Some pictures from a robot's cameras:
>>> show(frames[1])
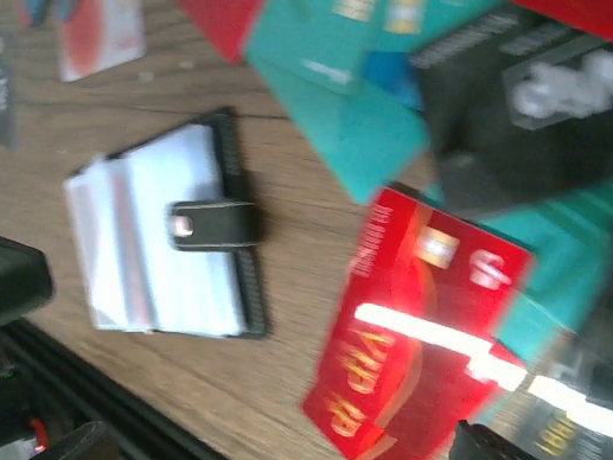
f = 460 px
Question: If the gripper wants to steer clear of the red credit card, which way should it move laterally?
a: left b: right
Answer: a

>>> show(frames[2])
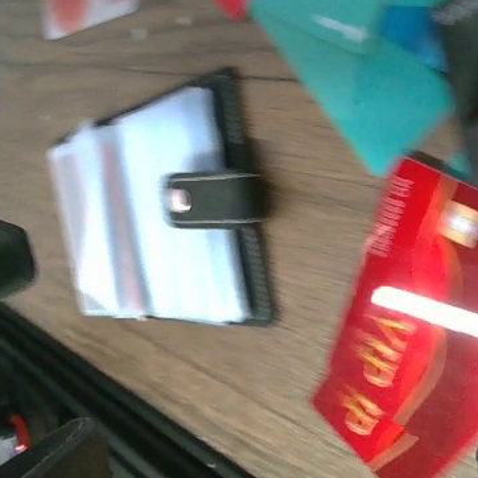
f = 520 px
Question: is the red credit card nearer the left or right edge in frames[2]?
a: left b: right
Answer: b

